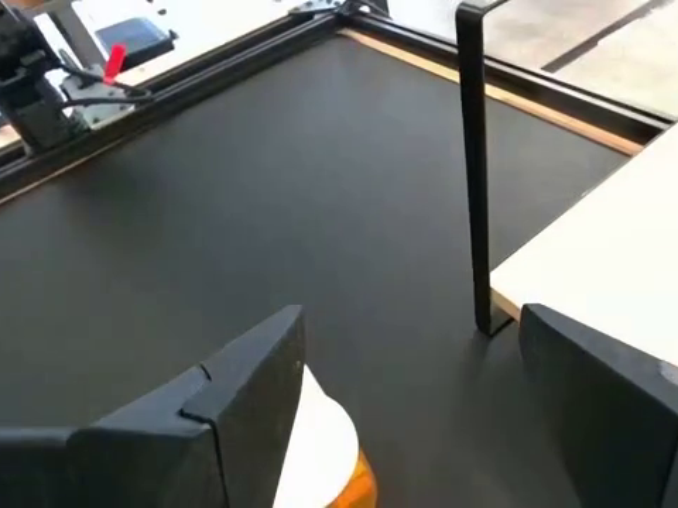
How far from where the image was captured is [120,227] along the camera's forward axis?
0.416m

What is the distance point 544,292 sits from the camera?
213 mm

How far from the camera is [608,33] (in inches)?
77.43

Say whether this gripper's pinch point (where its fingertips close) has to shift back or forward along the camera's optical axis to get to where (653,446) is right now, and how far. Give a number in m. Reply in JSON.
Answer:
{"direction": "back", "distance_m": 0.048}

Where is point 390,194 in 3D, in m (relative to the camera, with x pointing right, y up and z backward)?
(0.041, 0.047, -0.360)

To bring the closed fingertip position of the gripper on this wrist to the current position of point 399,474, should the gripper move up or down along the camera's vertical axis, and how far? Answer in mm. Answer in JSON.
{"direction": "down", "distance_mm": 89}

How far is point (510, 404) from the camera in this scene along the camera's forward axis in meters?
0.229

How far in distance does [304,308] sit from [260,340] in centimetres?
22.0

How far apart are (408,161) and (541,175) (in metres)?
0.108

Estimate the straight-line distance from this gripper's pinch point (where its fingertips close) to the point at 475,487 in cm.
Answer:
14.2

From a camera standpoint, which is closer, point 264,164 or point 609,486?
point 609,486

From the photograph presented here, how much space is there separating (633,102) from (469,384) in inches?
10.49

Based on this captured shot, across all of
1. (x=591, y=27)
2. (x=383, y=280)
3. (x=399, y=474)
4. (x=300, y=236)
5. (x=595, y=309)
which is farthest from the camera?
(x=591, y=27)

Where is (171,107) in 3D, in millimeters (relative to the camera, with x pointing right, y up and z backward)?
(-187, 165, -535)

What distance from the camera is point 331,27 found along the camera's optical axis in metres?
0.587

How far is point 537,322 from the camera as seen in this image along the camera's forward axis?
9.3 centimetres

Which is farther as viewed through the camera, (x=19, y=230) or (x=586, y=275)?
(x=19, y=230)

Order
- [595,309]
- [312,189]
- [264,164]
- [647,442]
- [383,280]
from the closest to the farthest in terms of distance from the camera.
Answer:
[647,442]
[595,309]
[383,280]
[312,189]
[264,164]

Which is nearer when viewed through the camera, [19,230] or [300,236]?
[300,236]

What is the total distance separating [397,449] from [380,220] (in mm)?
168

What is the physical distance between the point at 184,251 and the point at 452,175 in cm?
22.1

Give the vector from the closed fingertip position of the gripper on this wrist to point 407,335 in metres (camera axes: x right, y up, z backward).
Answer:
(0.021, -0.030, -0.164)

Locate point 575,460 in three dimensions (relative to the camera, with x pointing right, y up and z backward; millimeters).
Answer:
(44, -38, -80)

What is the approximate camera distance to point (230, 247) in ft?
1.194

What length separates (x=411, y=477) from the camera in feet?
0.718

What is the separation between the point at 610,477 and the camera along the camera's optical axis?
7.0cm

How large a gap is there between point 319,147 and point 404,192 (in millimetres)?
111
